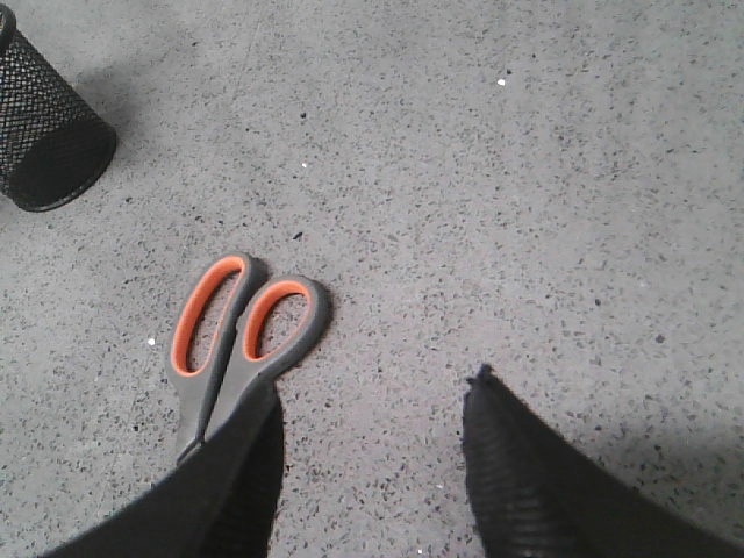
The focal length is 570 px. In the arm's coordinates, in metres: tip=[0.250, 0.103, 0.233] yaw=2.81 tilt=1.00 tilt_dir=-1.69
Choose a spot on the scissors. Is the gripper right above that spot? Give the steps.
Scissors: at (238, 337)
Where the gripper would land: (484, 523)
Offset right in the picture ≈ -0.105 m
Offset up in the picture ≈ 0.090 m
Picture right, in the arm's axes = (cos(yaw), sin(yaw)) = (cos(2.81), sin(2.81)) = (-0.946, 0.326)
Picture up, in the arm's axes = (-sin(yaw), cos(yaw)) = (-0.326, -0.946)
Move = offset right × picture right + offset up × picture up = -0.105 × (-0.946, 0.326) + 0.090 × (-0.326, -0.946) = (0.070, -0.119) m
Target = tip + move = (0.250, 0.103) + (0.070, -0.119) = (0.320, -0.016) m
Distance to move = √(0.070² + (-0.119)²) = 0.138 m
Lined up (within 0.02 m)? 0.138 ≥ 0.02, so no
